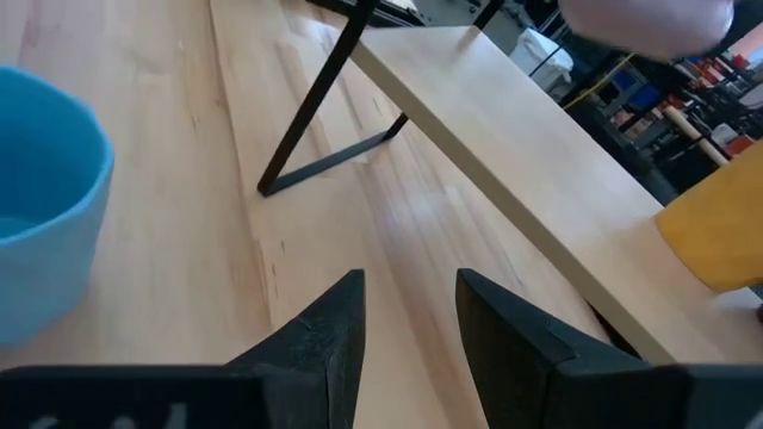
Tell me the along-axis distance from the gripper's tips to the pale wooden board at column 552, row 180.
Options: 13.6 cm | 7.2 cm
13.6 cm
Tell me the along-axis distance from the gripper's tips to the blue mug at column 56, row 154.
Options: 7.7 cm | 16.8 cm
7.7 cm
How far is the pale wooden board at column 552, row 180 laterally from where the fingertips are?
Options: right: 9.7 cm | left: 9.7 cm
right: 9.7 cm
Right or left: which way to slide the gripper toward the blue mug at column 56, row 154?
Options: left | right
left
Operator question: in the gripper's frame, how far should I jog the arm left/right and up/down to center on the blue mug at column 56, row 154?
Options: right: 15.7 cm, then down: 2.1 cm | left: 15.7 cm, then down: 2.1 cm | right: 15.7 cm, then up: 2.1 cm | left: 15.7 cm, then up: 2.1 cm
left: 15.7 cm, then up: 2.1 cm
